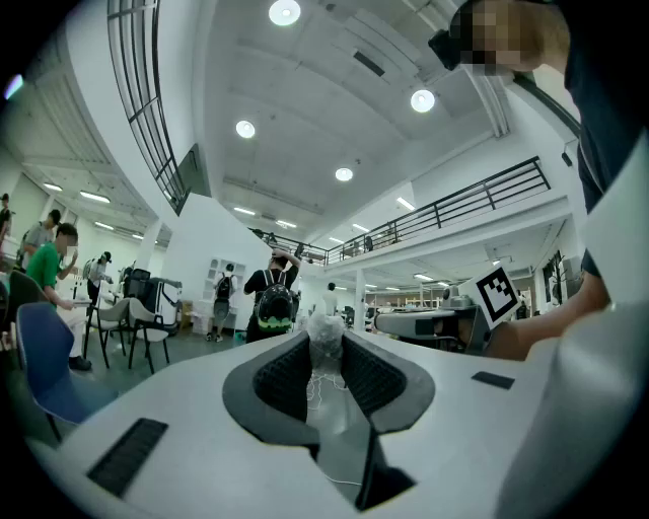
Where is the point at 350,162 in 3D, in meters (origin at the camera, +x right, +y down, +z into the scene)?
(1.005, -3.779, 5.567)

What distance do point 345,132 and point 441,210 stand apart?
3984 millimetres

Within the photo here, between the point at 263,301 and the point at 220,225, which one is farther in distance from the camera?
the point at 220,225

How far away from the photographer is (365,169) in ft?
19.08

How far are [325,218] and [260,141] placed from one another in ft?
18.48

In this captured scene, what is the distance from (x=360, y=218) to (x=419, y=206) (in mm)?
4346

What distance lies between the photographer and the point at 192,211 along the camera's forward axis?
3.90 m

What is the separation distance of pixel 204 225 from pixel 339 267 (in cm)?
566.3

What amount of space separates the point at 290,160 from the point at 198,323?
21.412 feet

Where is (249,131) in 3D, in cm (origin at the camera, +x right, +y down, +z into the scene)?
(-218.2, -365.6, 347.2)

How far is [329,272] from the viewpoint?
796.5 centimetres

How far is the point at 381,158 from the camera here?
5.18m

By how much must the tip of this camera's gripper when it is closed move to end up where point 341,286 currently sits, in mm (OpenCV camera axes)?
(991, 1788, 9359)

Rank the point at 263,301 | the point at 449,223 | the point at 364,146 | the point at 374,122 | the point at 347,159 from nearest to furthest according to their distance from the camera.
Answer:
the point at 263,301 < the point at 449,223 < the point at 374,122 < the point at 364,146 < the point at 347,159

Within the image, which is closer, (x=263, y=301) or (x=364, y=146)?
(x=263, y=301)

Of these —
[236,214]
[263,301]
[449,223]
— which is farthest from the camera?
[236,214]

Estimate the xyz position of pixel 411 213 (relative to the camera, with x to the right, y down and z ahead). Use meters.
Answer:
(2.776, -1.411, 4.510)

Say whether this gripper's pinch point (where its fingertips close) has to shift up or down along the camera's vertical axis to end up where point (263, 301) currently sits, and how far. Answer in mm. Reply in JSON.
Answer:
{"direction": "down", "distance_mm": 373}

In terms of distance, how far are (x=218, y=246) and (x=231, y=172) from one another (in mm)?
4418

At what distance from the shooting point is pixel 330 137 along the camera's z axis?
15.169 feet

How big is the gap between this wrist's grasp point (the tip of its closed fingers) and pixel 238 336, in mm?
4665

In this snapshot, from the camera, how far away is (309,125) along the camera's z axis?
4.21m

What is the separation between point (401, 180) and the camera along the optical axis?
4.95 meters

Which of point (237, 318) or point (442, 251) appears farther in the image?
point (237, 318)

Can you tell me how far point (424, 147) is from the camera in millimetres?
3962

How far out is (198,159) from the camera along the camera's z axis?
14.750 feet

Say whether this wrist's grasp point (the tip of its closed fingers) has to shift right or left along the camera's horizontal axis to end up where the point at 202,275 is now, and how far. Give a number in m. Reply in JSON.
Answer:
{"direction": "left", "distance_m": 3.533}
